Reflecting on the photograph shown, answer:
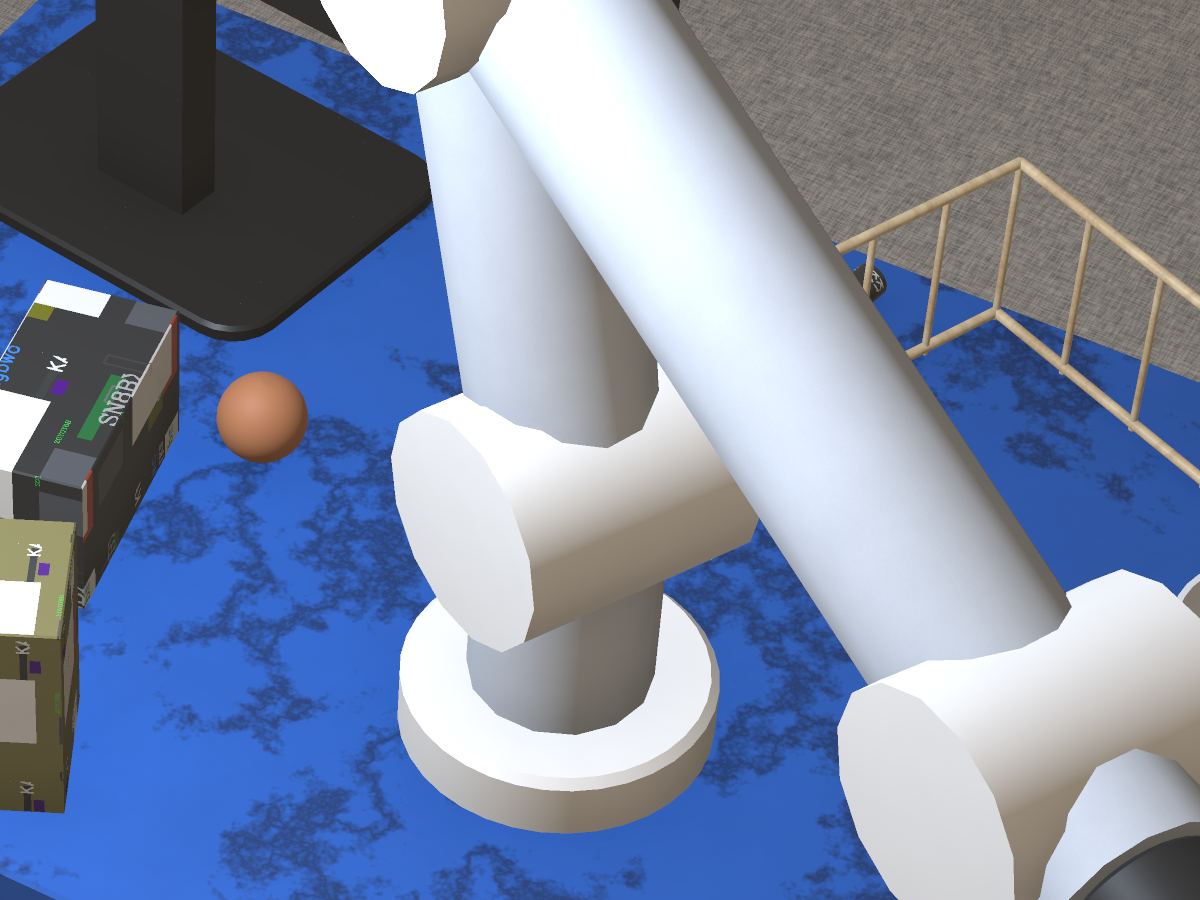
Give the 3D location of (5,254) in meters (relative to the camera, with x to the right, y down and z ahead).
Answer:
(-0.292, -0.096, 2.190)

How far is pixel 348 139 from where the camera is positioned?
2257 mm

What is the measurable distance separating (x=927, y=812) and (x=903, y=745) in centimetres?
2.7

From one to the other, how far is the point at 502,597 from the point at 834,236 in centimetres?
141.4

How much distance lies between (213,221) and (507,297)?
43.2 cm

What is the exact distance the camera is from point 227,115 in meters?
2.26

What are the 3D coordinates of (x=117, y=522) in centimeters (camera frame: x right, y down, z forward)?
(-22.0, 3.3, 203.4)

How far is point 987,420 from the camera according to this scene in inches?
84.57

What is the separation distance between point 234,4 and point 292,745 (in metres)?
1.50

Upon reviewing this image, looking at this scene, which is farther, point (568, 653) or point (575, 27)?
point (568, 653)

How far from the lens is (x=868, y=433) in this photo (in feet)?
5.50

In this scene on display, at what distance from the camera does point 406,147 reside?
7.450 feet

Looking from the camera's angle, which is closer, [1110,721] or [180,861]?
[1110,721]

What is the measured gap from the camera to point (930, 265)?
10.535 feet

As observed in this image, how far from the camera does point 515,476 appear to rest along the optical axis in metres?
1.81

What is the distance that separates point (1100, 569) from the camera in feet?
6.82

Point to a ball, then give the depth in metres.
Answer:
[262, 417], 2.063 metres

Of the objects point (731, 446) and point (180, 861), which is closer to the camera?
point (731, 446)
